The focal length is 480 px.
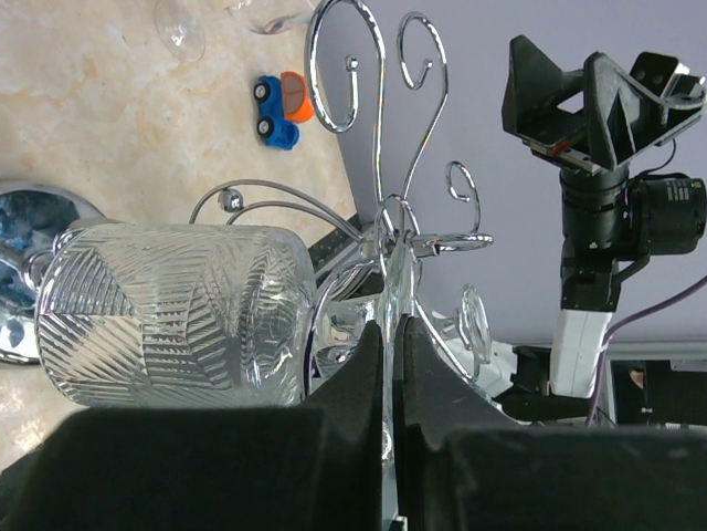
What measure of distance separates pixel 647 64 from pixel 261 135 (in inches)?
18.45

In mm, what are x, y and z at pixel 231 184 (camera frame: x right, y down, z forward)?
(-147, -99, 595)

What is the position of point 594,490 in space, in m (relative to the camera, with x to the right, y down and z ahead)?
(0.016, 0.015, 0.029)

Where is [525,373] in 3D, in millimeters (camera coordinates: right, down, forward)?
(239, 150, 642)

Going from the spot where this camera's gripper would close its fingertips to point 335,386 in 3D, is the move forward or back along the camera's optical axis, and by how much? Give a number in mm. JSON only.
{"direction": "back", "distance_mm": 57}

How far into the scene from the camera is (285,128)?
67.5cm

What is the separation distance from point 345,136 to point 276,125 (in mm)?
262

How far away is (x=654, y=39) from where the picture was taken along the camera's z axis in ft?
2.114

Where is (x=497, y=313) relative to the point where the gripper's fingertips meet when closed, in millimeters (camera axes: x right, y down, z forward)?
(275, 77, 785)

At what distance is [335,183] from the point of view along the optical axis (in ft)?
2.740

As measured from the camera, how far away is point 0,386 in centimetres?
38.0

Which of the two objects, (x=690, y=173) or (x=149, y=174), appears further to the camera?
(x=690, y=173)

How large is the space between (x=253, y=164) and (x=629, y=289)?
0.648 meters

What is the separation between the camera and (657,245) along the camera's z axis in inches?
16.26

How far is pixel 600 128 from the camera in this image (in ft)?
1.040

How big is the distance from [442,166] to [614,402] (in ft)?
2.019

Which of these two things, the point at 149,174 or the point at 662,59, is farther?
the point at 149,174

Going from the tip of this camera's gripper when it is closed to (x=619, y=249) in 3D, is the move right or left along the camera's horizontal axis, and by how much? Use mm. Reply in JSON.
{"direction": "right", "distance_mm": 239}

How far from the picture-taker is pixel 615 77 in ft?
1.017

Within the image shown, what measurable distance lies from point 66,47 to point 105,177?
0.380ft

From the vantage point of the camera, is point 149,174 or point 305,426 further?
point 149,174

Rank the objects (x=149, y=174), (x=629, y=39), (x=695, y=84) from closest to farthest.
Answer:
(x=695, y=84) < (x=149, y=174) < (x=629, y=39)

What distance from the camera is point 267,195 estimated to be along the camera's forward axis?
674 mm

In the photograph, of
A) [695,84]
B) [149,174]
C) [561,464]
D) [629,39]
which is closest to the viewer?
[561,464]

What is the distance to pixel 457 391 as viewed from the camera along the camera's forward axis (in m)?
0.086

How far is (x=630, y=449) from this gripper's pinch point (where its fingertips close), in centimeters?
11.8

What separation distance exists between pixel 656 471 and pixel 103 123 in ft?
1.735
